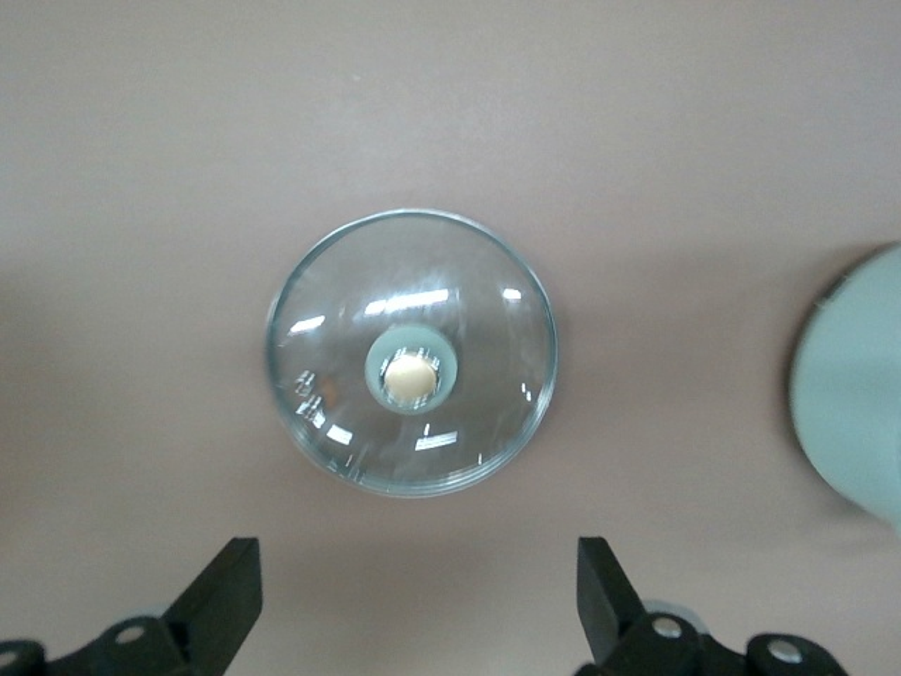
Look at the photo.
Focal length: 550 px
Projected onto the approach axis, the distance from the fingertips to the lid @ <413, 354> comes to 27 cm.
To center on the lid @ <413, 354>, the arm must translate left.
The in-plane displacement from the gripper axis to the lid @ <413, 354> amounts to 2 cm to the left and 3 cm up.
